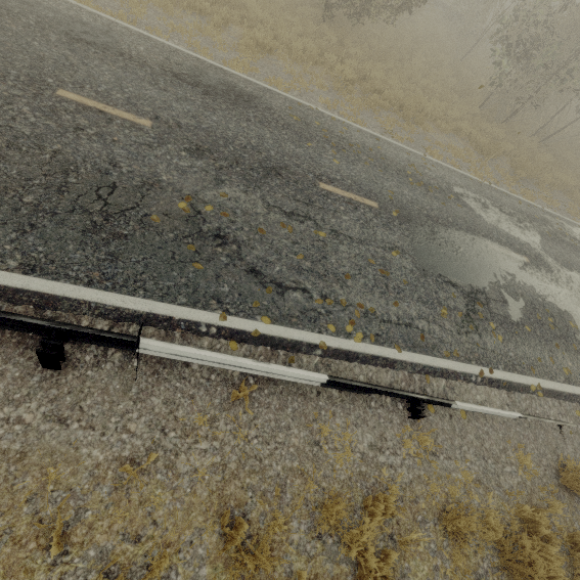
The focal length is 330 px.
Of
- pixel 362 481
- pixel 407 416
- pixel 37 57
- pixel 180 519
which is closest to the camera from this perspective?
pixel 180 519

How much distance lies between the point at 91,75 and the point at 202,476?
713 cm

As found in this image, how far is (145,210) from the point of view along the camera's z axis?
5.02 m

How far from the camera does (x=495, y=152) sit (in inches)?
525

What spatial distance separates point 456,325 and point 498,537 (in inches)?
132

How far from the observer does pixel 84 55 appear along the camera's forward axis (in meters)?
6.33

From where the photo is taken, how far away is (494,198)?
10.7 m

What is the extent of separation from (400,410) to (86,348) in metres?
4.54

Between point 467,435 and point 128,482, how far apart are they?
16.7 ft

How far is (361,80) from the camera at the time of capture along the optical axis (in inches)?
506

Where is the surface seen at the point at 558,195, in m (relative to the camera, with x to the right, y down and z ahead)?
(11.66, -4.11, 14.17)

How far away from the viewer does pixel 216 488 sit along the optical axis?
3722mm

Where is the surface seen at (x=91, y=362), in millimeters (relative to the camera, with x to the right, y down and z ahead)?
(-2345, 855, 3884)

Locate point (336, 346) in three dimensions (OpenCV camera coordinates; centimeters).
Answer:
(73, 89, 519)

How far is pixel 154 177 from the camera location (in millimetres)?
5398

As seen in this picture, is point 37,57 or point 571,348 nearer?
point 37,57

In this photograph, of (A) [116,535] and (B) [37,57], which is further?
(B) [37,57]

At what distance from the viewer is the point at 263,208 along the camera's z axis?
237 inches

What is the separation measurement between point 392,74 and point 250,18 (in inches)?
237

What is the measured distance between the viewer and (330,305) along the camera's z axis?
553cm

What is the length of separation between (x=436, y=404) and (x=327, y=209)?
4.15 m

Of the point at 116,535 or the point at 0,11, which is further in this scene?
the point at 0,11

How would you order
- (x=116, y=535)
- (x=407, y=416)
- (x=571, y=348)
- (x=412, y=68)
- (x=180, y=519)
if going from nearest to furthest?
(x=116, y=535)
(x=180, y=519)
(x=407, y=416)
(x=571, y=348)
(x=412, y=68)
